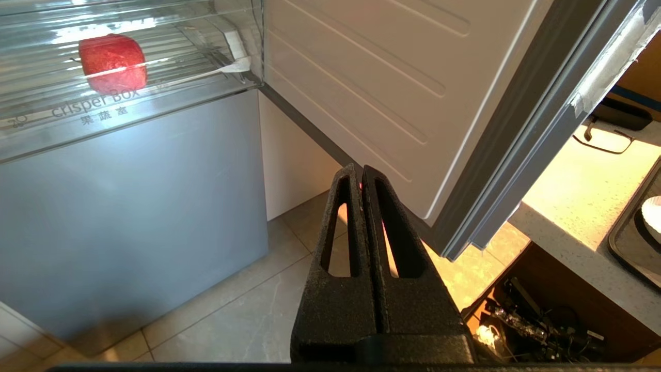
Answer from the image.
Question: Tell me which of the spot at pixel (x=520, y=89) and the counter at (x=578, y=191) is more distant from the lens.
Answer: the counter at (x=578, y=191)

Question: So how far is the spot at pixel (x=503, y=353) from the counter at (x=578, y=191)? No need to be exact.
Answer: about 83 centimeters

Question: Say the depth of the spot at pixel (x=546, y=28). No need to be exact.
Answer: about 21 centimeters

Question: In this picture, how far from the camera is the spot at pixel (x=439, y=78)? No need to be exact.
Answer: about 28 centimeters

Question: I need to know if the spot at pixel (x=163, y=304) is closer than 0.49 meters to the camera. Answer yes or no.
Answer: no

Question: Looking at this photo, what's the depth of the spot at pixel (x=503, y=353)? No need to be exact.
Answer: about 103 centimeters

